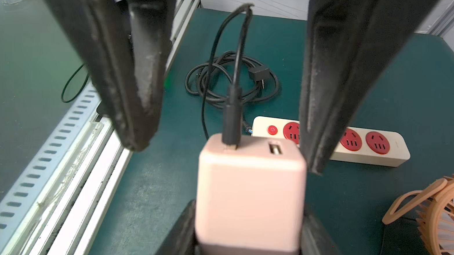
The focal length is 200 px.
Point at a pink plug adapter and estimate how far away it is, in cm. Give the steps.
Position in the image: (250, 179)
Edges: (196, 200), (303, 210)
Size in pixels = √((303 − 196)² + (210 − 200)²) = 107 px
True size ≈ 4.0 cm
Distance = focal length × true size ÷ size in pixels = 200 × 4.0 ÷ 107 = 7.5 cm
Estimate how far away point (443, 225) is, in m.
0.219
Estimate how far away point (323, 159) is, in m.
0.076
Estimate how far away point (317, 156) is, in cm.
7.6
